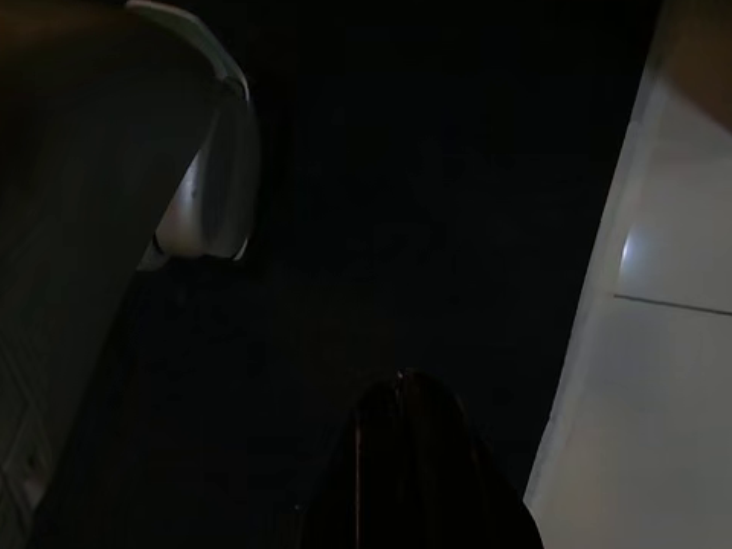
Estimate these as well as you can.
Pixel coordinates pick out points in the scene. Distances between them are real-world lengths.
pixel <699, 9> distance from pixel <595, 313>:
29.1 cm
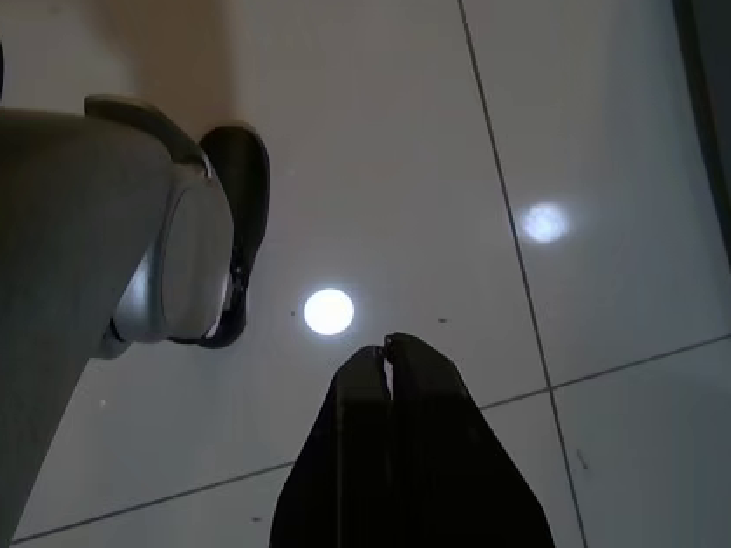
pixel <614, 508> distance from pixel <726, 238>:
28.9 cm
